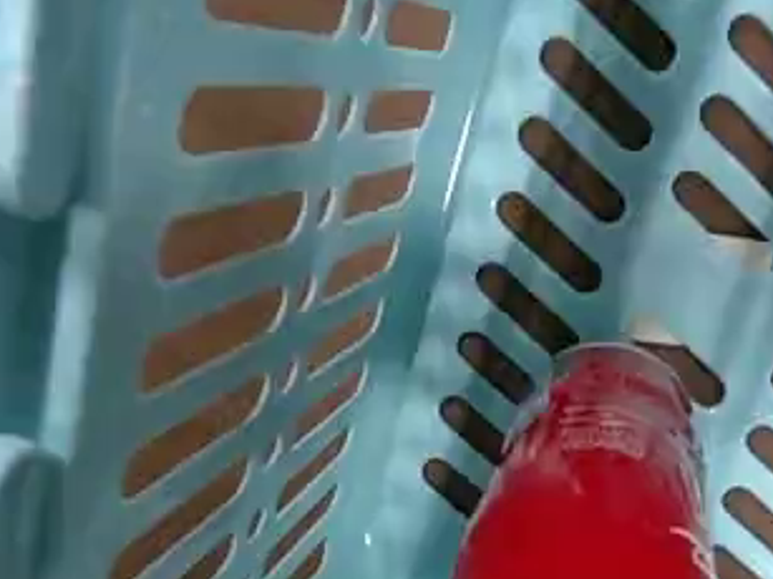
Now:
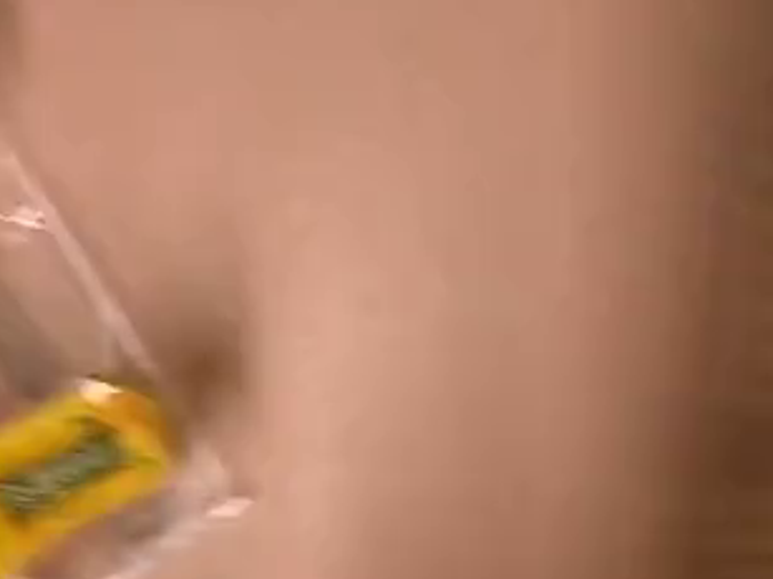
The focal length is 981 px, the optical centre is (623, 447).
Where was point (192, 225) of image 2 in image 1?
out of view
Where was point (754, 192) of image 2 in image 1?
out of view
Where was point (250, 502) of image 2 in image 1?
out of view
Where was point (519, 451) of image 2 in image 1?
out of view
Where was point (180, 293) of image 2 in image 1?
out of view
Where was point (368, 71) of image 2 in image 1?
out of view
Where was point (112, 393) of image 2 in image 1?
out of view
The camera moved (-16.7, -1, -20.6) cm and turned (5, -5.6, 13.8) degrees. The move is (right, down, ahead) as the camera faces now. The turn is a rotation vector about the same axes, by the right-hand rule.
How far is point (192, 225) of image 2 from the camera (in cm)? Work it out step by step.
In image 1: out of view, so can't triangulate
Depth ≈ 48.6 cm
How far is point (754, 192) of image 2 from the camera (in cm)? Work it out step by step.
In image 1: out of view, so can't triangulate
Depth ≈ 47.4 cm
